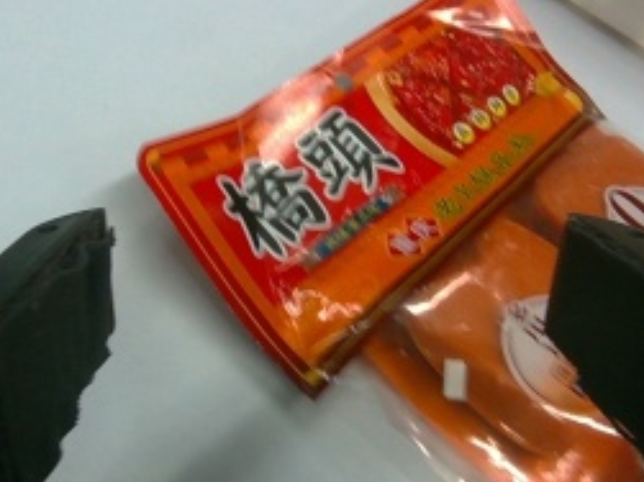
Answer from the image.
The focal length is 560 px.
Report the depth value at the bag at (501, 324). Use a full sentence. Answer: The camera sees the bag at (501, 324) at a depth of 16.3cm.
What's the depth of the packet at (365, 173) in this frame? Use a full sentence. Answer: Looking through the camera, the packet at (365, 173) is about 19.4cm away.
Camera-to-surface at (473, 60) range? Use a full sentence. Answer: From where the picture was taken, the surface at (473, 60) is about 23.2cm away.
